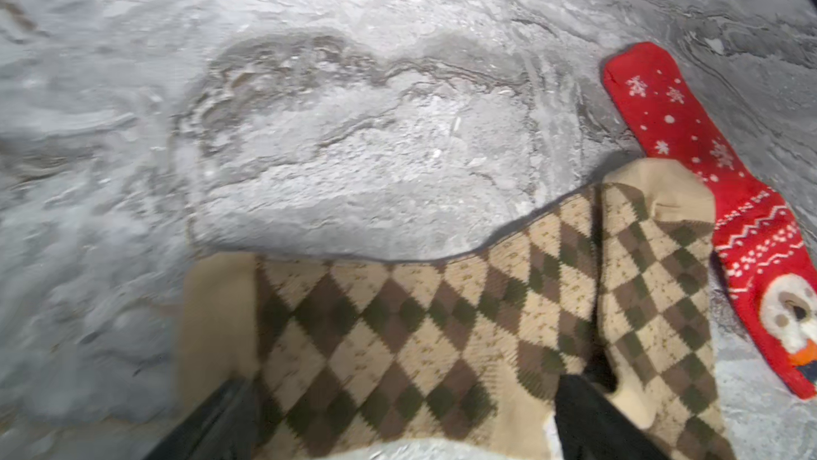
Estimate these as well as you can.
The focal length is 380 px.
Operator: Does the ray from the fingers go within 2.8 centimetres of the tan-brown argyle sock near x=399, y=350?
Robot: no
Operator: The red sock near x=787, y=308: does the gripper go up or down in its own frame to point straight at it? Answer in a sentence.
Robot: For pointing at the red sock near x=787, y=308, the required vertical shift in the gripper's own frame is down.
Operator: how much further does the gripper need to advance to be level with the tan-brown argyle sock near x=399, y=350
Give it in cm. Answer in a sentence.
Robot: Projected onto the approach axis, the distance from the fingertips to the tan-brown argyle sock near x=399, y=350 comes to 6.3 centimetres.
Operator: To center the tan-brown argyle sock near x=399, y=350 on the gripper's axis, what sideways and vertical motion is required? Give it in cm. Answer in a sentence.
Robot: The sideways and vertical offset from the gripper's axis to the tan-brown argyle sock near x=399, y=350 is 0.5 centimetres to the left and 5.6 centimetres down.
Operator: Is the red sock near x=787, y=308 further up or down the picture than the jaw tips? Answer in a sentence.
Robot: In the picture, the red sock near x=787, y=308 appears further up.
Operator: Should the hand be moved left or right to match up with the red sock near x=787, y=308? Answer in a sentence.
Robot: The lateral correction needed for the red sock near x=787, y=308 is to the right.
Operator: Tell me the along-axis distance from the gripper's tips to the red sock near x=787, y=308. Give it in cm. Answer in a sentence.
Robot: Counting only the direction the gripper points, the red sock near x=787, y=308 is ahead of the jaw tips by 12.3 centimetres.
